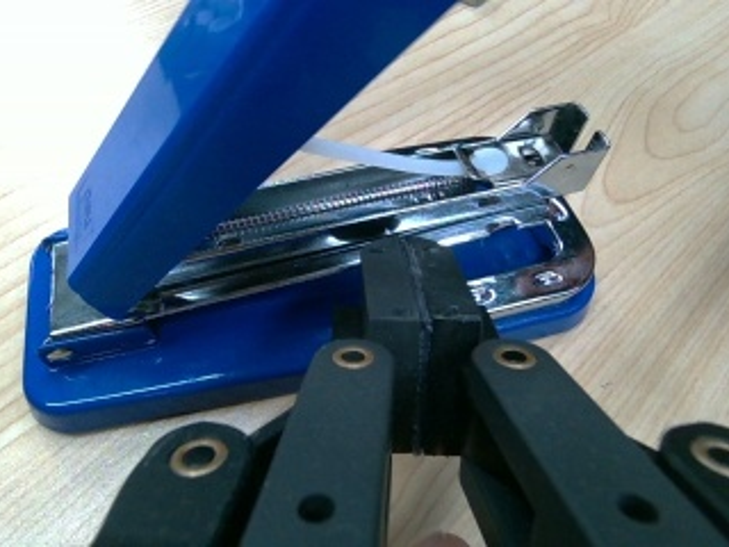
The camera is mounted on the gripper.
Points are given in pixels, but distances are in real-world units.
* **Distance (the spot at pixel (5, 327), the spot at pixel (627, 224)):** 17.0 cm
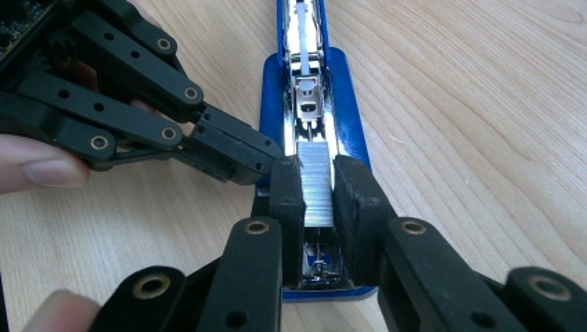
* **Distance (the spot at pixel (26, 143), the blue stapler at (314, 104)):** 10.4 cm
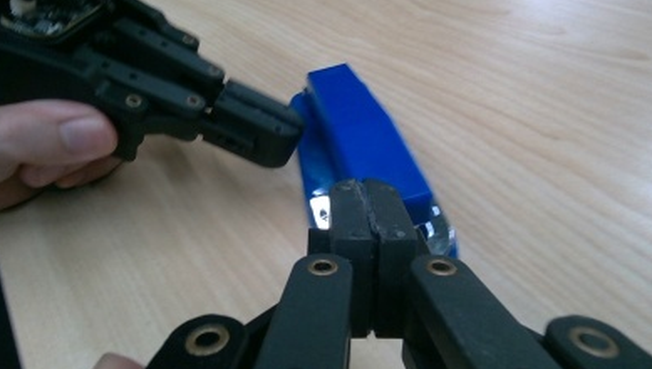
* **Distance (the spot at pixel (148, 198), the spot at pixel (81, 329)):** 7.1 cm
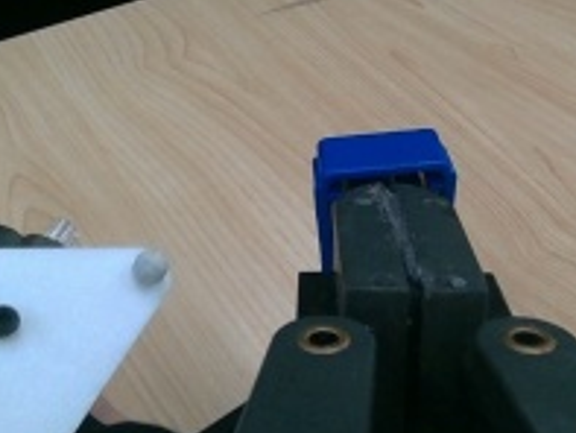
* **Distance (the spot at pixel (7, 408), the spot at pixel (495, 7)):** 41.2 cm
